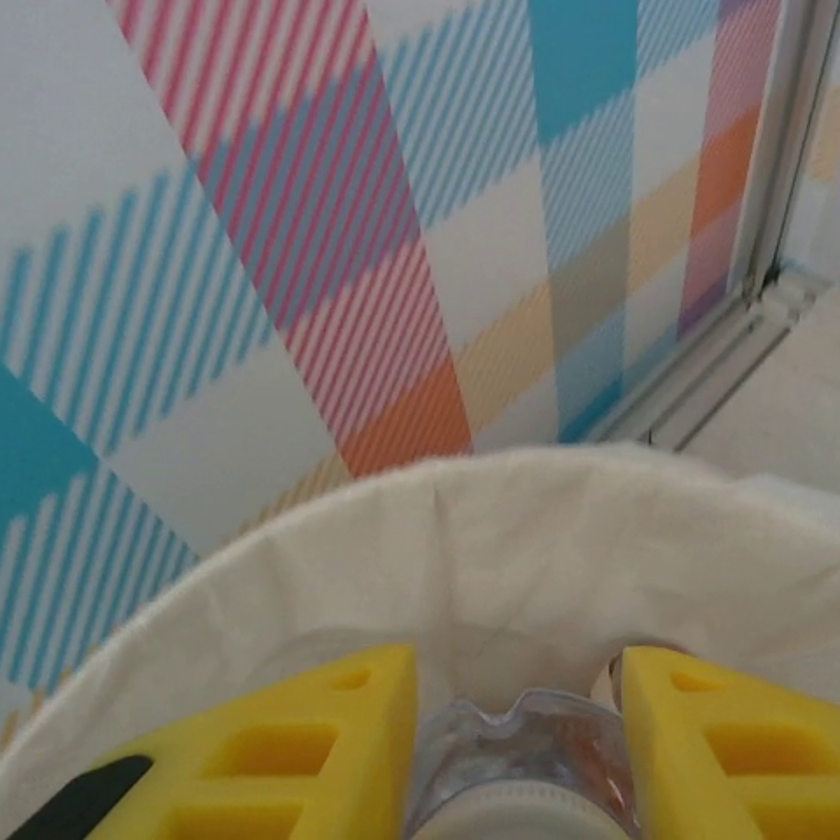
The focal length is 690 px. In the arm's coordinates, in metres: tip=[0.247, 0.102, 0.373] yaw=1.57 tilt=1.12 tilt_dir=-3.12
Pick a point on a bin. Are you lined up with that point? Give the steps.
Bin: at (492, 499)
Going straight down, the gripper lands: below the picture
Error right in the picture ≈ -0.012 m
Error up in the picture ≈ 0.079 m
Picture right, in the arm's axes = (cos(yaw), sin(yaw)) = (cos(1.57), sin(1.57)) = (0.001, 1.000)
Picture up, in the arm's axes = (-sin(yaw), cos(yaw)) = (-1.000, 0.001)
Move = error right × picture right + error up × picture up = -0.012 × (0.001, 1.000) + 0.079 × (-1.000, 0.001) = (-0.079, -0.012) m
Target = tip + move = (0.247, 0.102) + (-0.079, -0.012) = (0.168, 0.090) m
Distance to move = √((-0.079)² + (-0.012)²) = 0.080 m
Lined up (within 0.02 m)? 0.080 ≥ 0.02, so no
